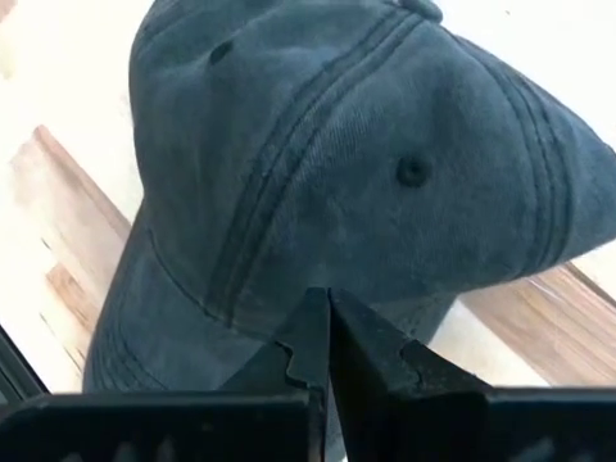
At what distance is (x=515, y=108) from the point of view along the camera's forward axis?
4.49 inches

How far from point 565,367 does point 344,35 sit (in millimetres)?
159

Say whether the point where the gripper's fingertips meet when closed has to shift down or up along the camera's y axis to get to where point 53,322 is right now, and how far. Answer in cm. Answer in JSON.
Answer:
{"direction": "down", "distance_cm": 3.1}

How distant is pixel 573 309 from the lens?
0.584ft

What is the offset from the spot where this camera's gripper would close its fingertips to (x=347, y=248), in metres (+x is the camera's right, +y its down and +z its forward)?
(0.005, -0.014, 0.009)

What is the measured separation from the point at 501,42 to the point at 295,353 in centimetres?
19.1

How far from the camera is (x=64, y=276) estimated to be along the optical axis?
219 mm

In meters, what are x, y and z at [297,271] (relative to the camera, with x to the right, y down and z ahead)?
(-0.003, 0.012, 0.124)

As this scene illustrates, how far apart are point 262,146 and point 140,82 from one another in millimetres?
65

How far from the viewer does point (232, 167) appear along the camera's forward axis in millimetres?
118

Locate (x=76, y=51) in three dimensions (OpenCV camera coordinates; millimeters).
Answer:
(-136, -105, 237)

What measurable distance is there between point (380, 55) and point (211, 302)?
9.6 centimetres

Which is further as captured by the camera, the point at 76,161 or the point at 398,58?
the point at 76,161

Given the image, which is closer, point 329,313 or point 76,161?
point 329,313

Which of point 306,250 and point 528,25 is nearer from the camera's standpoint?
point 306,250

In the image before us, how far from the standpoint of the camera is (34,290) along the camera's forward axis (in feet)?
0.726

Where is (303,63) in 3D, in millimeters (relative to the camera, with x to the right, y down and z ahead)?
(-1, -46, 115)

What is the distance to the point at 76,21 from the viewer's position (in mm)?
240

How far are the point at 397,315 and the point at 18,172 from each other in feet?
0.739

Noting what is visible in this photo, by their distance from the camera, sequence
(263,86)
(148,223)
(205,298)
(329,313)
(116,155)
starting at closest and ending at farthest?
(329,313), (263,86), (205,298), (148,223), (116,155)

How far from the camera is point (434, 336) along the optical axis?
0.609 ft

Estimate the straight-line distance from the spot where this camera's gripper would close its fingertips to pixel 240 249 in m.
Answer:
0.034

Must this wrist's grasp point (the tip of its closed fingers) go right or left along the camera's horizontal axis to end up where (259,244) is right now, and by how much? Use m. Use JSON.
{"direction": "left", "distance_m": 0.021}

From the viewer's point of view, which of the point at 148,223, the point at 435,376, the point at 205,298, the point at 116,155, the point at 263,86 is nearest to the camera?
the point at 435,376

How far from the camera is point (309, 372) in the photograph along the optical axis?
6.3cm

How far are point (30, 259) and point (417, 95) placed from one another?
0.726 ft

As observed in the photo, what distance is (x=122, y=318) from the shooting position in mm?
172
